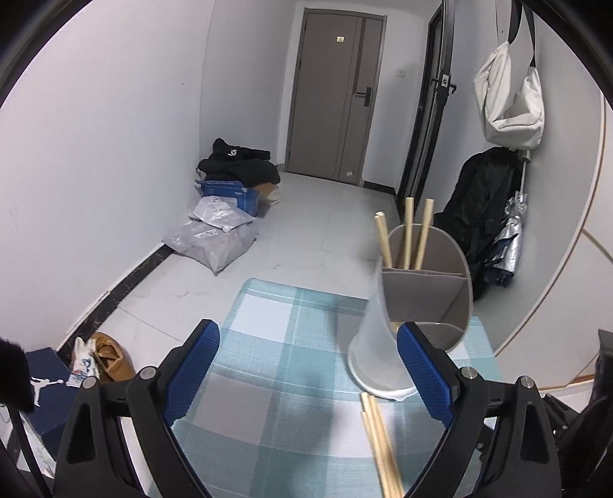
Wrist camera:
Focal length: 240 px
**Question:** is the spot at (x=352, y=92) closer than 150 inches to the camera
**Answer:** Yes.

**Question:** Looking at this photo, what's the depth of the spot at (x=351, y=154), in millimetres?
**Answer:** 2276 millimetres.

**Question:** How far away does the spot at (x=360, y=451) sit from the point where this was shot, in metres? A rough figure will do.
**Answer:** 0.19 metres.

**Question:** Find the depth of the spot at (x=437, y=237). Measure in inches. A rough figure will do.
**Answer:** 9 inches.

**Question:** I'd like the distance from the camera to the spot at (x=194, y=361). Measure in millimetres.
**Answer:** 80 millimetres.

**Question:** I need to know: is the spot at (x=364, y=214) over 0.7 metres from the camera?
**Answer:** Yes.

